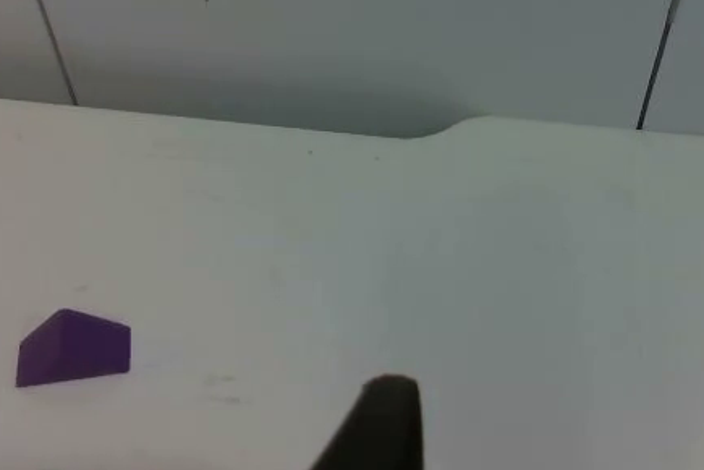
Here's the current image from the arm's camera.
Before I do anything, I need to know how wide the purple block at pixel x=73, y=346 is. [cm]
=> about 3.7 centimetres
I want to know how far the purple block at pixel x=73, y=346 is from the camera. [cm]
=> about 53.6 centimetres
